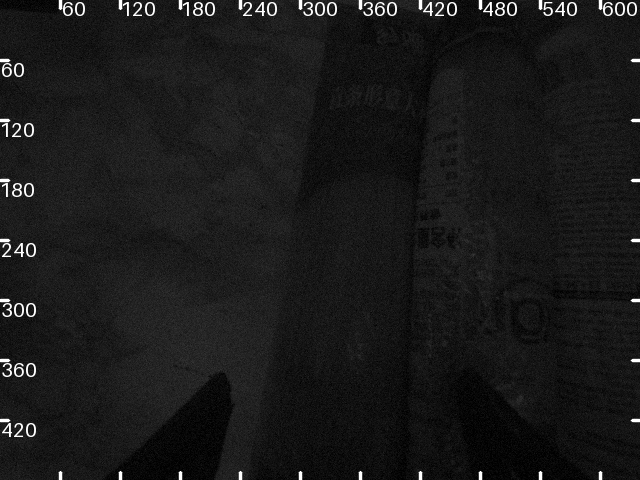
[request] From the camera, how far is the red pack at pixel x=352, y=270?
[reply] 11 centimeters.
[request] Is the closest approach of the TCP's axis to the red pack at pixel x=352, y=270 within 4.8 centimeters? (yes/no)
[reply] Yes.
